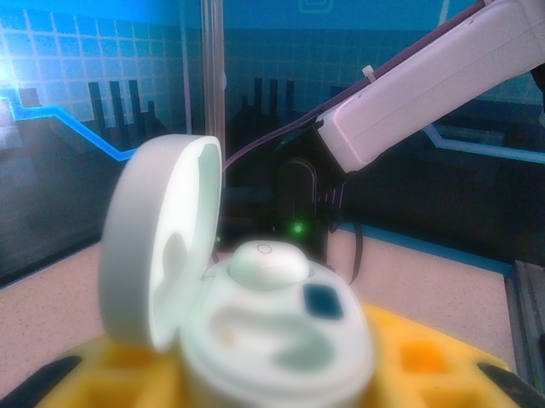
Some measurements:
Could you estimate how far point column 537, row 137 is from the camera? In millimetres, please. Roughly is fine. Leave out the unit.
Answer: 564
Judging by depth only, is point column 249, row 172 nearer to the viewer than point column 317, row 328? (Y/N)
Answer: N
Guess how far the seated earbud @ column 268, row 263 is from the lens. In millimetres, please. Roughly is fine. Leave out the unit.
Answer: 83
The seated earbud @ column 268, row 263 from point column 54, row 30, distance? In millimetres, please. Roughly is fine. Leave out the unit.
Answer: 635
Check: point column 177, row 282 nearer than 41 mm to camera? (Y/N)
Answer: N
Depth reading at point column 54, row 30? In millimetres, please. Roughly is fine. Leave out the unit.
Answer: 525
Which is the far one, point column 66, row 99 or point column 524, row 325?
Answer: point column 66, row 99
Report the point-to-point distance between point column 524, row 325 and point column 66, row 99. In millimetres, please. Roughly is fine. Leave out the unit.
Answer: 815
